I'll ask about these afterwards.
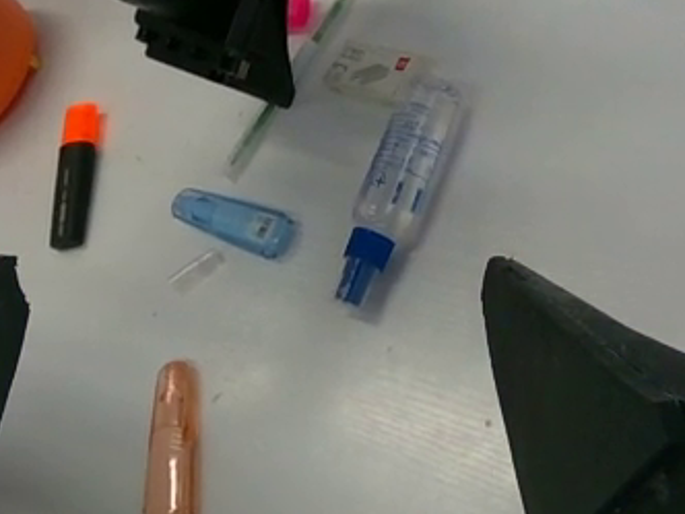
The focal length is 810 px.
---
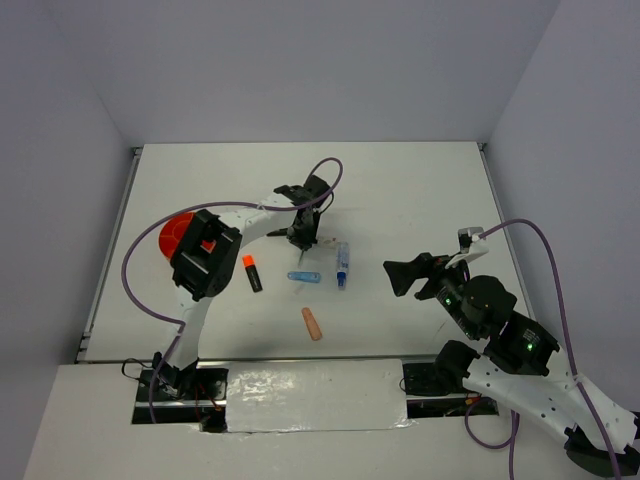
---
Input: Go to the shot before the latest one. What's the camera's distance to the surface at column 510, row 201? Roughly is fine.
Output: About 42 centimetres.
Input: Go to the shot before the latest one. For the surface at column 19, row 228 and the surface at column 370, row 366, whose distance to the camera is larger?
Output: The surface at column 19, row 228.
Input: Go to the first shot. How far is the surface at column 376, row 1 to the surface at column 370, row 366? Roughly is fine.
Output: About 23 centimetres.
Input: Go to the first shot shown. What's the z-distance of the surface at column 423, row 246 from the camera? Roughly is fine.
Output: About 43 centimetres.
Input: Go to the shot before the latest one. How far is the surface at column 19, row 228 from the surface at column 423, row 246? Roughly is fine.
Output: About 29 centimetres.
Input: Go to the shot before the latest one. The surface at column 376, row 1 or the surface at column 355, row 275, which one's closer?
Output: The surface at column 355, row 275.
